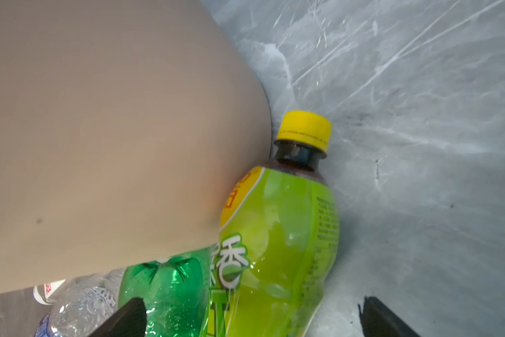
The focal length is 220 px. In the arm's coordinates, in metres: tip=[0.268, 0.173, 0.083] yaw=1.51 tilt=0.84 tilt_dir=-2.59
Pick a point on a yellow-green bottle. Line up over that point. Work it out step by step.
Yellow-green bottle: pixel (272, 251)
Spot straight below the gripper: (264, 300)
Error right in the image ≈ 0.005 m
Error up in the image ≈ 0.021 m
Image right, in the arm's axes = (cos(yaw), sin(yaw)) = (cos(1.51), sin(1.51)) = (0.061, 0.998)
Image up, in the arm's axes = (-sin(yaw), cos(yaw)) = (-0.998, 0.061)
Move = error right × image right + error up × image up = 0.005 × (0.061, 0.998) + 0.021 × (-0.998, 0.061) = (-0.021, 0.006) m
Goal = tip + move = (0.268, 0.173) + (-0.021, 0.006) = (0.247, 0.179) m
Length of the move = √((-0.021)² + 0.006²) = 0.022 m
Lined up already (within 0.02 m)? 0.022 ≥ 0.02, so no
